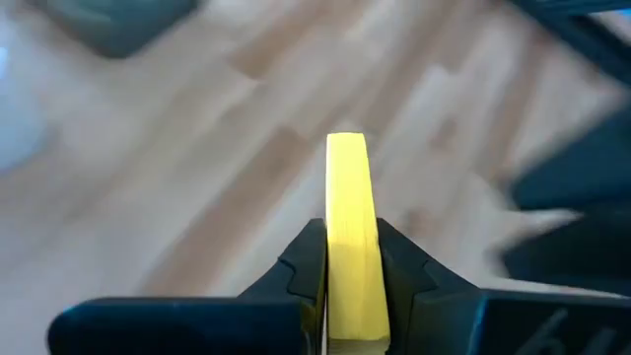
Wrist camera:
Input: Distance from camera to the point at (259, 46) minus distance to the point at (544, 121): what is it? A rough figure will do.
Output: approximately -3 inches
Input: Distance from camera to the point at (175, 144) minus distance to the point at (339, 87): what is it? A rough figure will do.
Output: approximately -3 inches
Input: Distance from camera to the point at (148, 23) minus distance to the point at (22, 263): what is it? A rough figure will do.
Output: approximately 2 inches
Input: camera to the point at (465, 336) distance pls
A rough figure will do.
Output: approximately 2 inches
